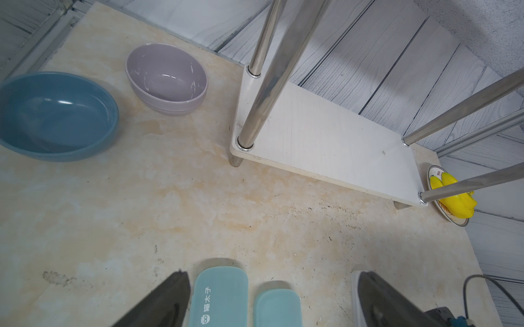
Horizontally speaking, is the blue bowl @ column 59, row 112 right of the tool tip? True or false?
False.
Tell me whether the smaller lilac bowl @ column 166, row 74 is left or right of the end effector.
Left, as far as I can tell.
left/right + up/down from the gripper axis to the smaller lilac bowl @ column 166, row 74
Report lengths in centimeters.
Move the gripper 17.2cm left and 8.8cm up.
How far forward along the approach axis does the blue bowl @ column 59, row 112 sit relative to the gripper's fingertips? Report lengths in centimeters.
Still 18.9cm.
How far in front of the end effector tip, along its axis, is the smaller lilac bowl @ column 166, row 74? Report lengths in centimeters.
Approximately 28.5cm.
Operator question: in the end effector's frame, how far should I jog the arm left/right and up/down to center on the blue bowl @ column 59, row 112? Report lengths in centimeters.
The gripper should go 27.8cm left and 4.6cm up.
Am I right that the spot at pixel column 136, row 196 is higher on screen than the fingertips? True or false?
True.
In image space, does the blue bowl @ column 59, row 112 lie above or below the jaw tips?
In the camera image, the blue bowl @ column 59, row 112 is above the jaw tips.
